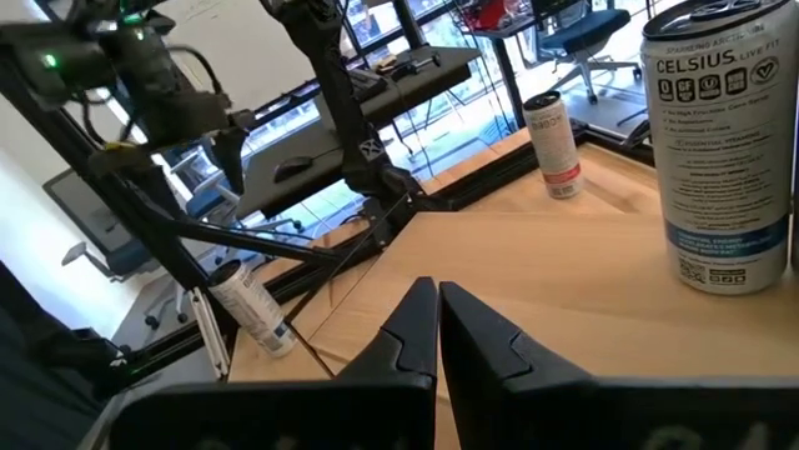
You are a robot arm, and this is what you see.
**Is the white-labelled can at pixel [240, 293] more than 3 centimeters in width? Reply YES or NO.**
YES

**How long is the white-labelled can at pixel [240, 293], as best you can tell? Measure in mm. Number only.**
164

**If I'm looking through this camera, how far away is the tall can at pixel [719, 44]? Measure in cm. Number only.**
16.1

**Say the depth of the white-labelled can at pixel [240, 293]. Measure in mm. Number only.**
561

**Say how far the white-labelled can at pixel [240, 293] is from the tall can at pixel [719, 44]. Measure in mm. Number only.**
562

